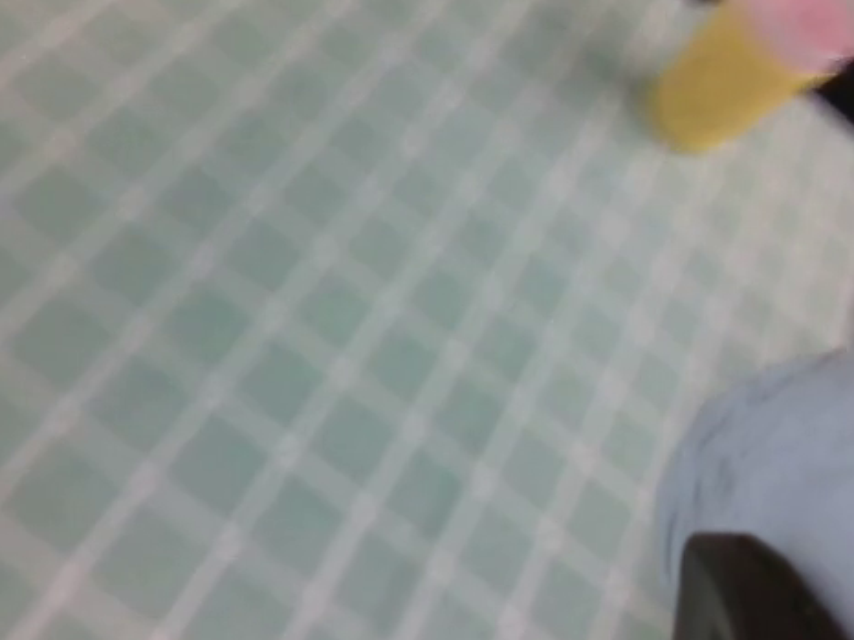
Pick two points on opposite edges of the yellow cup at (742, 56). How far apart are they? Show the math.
Physical span ≈ 6.2 cm
Edges: (706, 20), (785, 99)
Apparent span = √((785 − 706)² + (99 − 20)²) = 112 px
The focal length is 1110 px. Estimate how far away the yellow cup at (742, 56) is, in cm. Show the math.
Depth = focal length × physical span / apparent span = 1110 × 6.2 / 112 = 61.4 cm
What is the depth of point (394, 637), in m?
0.422
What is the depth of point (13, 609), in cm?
36.0
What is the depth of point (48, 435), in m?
0.398
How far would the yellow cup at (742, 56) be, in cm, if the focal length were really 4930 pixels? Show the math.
Depth = focal length × physical span / apparent span = 4930 × 6.2 / 112 = 272.9 cm
